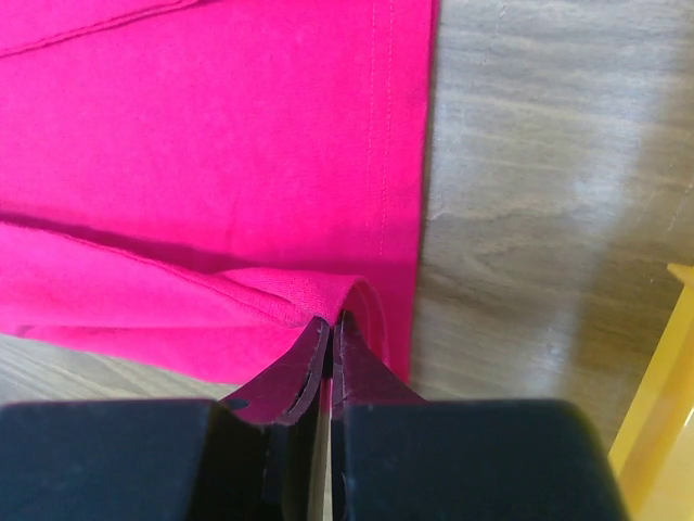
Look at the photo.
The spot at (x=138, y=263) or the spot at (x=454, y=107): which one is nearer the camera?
Out of the spot at (x=138, y=263) and the spot at (x=454, y=107), closest to the camera is the spot at (x=454, y=107).
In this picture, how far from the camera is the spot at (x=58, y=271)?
The spot at (x=58, y=271) has a depth from the camera of 10 inches.
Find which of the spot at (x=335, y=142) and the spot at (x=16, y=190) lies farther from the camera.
Depth comparison of the spot at (x=335, y=142) and the spot at (x=16, y=190): the farther is the spot at (x=16, y=190).
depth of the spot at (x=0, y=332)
The camera is separated from the spot at (x=0, y=332) by 12 inches.
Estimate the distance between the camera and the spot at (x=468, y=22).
In this image, the depth of the spot at (x=468, y=22) is roughly 6 inches.
